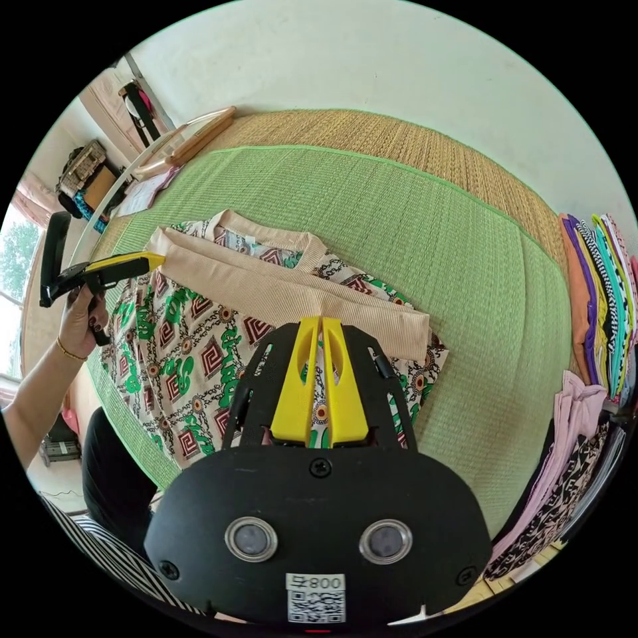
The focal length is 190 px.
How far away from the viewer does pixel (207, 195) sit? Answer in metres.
Approx. 0.288 metres
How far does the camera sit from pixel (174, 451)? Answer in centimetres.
Approx. 18.2 centimetres
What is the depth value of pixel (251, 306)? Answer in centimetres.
Approx. 21.9 centimetres
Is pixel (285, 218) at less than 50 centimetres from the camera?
Yes
